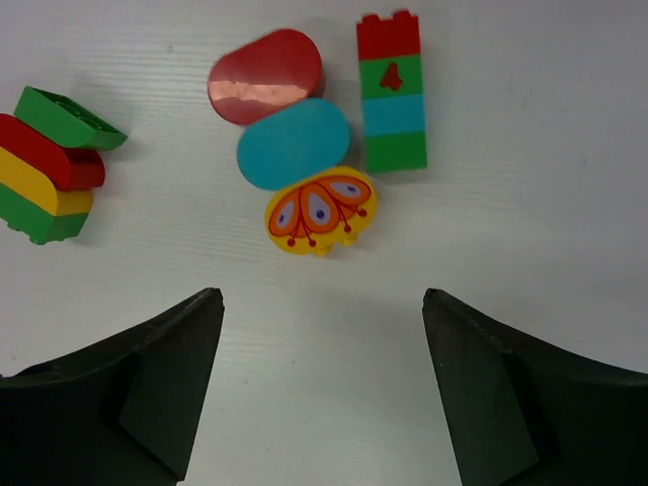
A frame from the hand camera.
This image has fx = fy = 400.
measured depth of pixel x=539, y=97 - 0.224 m
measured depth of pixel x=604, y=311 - 0.239 m
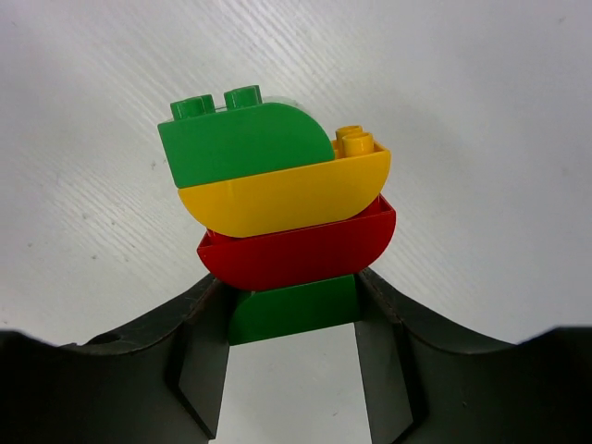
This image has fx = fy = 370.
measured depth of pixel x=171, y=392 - 0.077 m
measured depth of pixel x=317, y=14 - 0.196 m
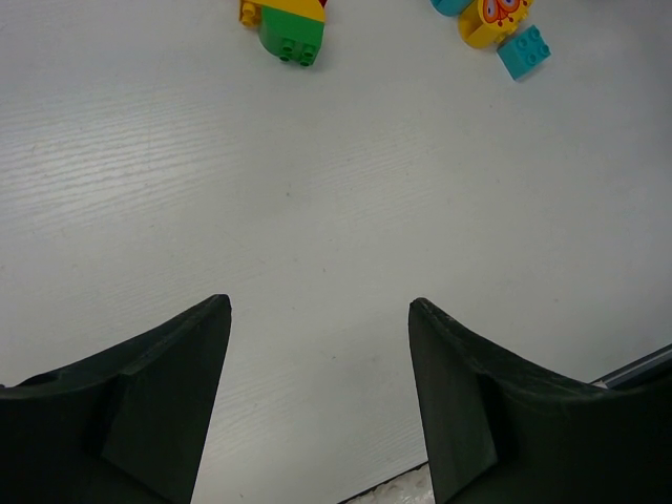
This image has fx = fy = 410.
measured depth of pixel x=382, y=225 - 0.349 m
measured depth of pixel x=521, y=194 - 0.382 m
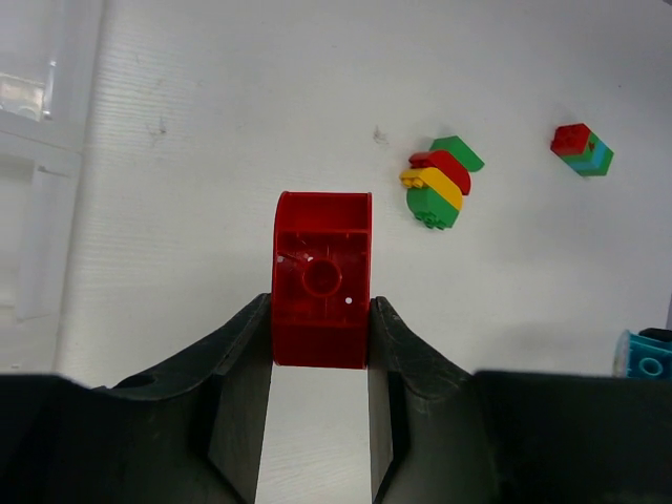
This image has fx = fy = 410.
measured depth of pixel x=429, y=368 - 0.083 m
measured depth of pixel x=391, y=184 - 0.403 m
